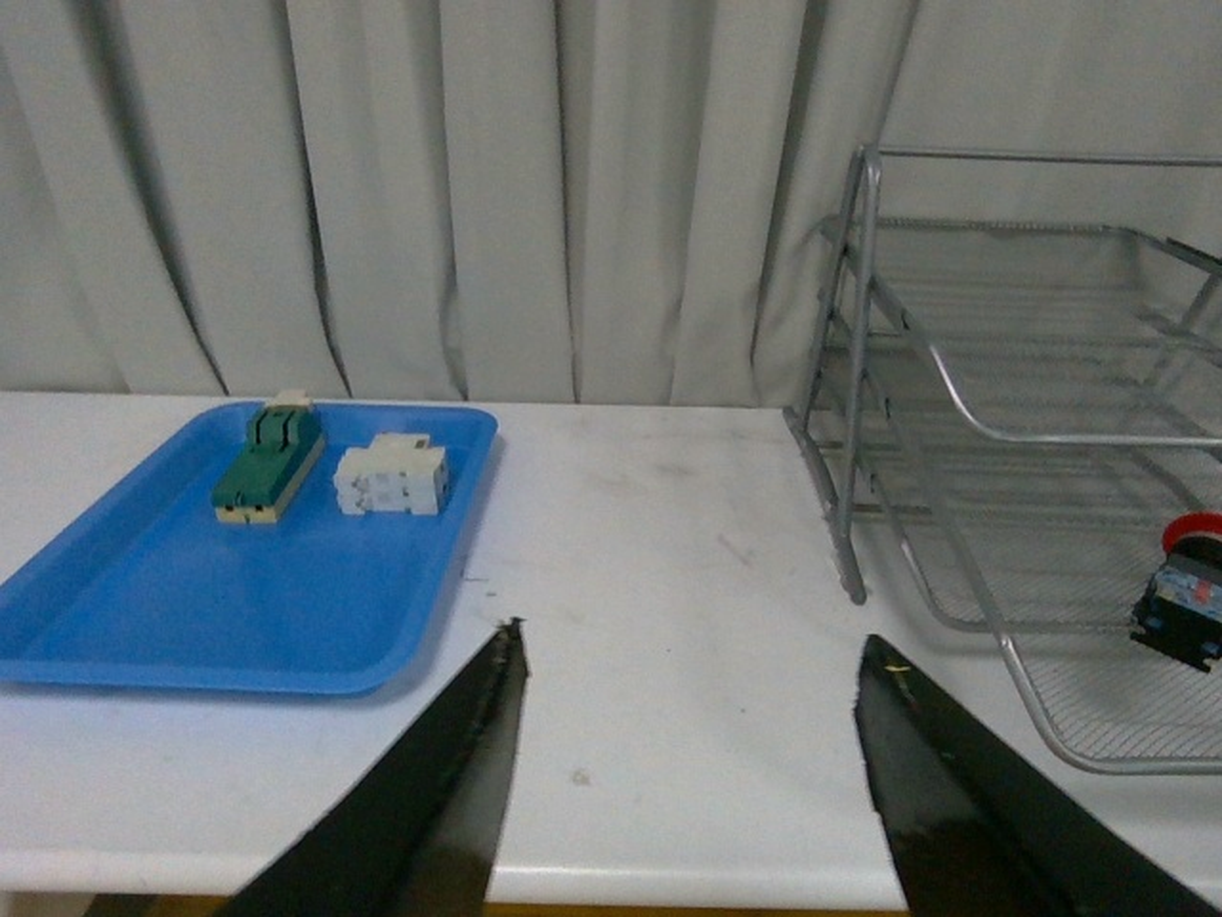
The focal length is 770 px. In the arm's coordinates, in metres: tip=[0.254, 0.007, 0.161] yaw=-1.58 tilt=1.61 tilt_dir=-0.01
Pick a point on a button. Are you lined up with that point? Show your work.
Button: pixel (1184, 597)
Spot straight below the gripper: below the picture
Offset right in the picture ~ 0.247 m
Offset up in the picture ~ 0.187 m
Picture right, in the arm's axes = (cos(yaw), sin(yaw)) = (cos(-1.58), sin(-1.58)) = (-0.009, -1.000)
Picture up, in the arm's axes = (-sin(yaw), cos(yaw)) = (1.000, -0.009)
Move = offset right * picture right + offset up * picture up = 0.247 * (-0.009, -1.000) + 0.187 * (1.000, -0.009) = (0.185, -0.249) m
Target = tip + move = (0.254, 0.007) + (0.185, -0.249) = (0.439, -0.242) m
Distance to move = sqrt(0.185**2 + (-0.249)**2) = 0.310 m
Lined up (within 0.02 m)? 0.310 >= 0.02, so no
